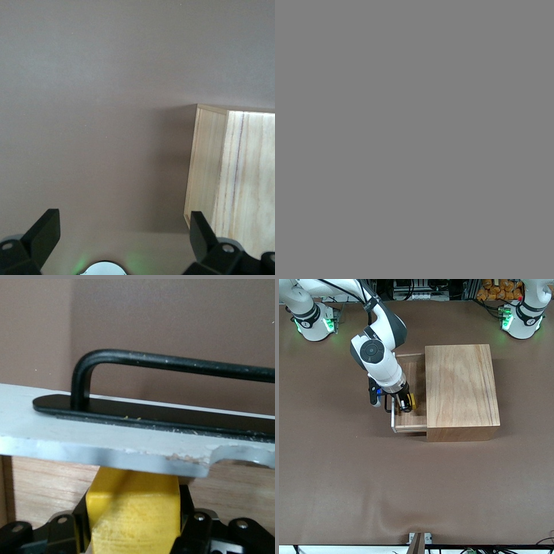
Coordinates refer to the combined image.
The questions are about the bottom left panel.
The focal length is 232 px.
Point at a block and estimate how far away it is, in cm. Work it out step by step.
Position in the image: (134, 508)
Opposite edges: (86, 510), (180, 510)
Span in the image = 180 − 86 = 94 px
Real span ≈ 5.0 cm
Depth = focal length × real span ÷ span in the image = 232 × 5.0 ÷ 94 = 12.3 cm
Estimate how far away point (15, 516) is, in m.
0.182
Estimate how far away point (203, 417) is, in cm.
11.6
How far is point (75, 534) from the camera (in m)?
0.102
